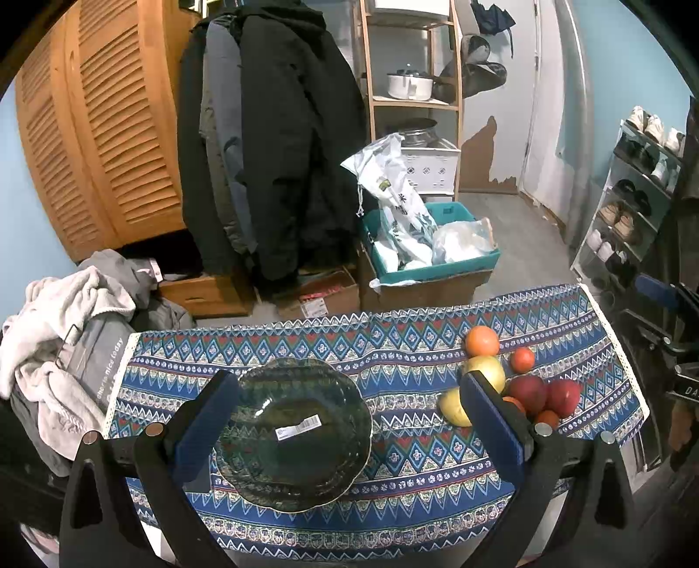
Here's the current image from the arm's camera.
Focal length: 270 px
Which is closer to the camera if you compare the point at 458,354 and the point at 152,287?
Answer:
point at 458,354
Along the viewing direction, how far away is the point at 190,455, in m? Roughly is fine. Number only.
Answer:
0.06
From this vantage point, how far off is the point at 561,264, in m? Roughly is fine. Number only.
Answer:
1.13
